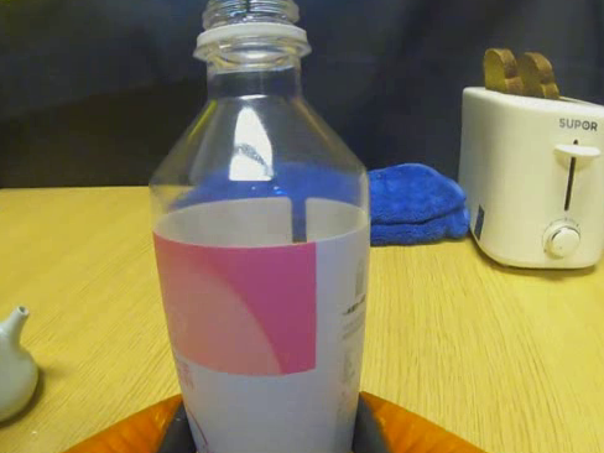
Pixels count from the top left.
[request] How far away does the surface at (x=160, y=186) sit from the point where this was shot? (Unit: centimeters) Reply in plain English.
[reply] Approximately 7.9cm.
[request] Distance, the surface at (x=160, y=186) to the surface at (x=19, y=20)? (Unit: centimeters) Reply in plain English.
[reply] Around 74.8cm.
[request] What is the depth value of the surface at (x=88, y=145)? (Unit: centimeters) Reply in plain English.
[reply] The camera is 56.1cm from the surface at (x=88, y=145).
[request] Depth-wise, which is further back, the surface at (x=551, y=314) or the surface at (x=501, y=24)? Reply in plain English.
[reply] The surface at (x=501, y=24), I'd say.
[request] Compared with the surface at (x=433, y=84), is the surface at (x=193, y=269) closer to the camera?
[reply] yes
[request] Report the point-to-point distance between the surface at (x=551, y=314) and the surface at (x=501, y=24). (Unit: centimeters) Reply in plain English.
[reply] Roughly 39.8cm.
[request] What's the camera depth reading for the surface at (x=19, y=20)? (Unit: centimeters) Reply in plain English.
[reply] I'd say 48.0cm.
